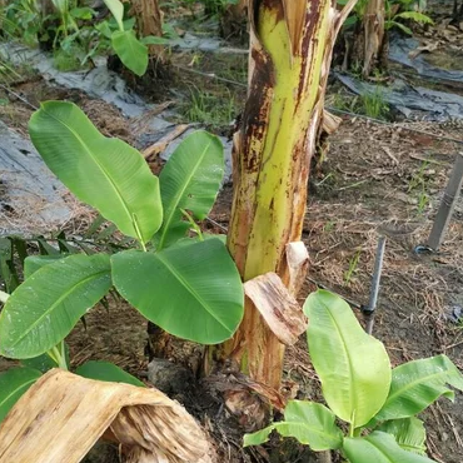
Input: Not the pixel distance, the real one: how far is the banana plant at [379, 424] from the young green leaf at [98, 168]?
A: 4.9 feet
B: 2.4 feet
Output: B: 2.4 feet
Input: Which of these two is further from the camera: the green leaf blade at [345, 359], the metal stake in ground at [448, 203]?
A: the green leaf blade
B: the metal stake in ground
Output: B: the metal stake in ground
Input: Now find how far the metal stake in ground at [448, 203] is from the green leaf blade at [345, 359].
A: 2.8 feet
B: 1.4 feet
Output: A: 2.8 feet
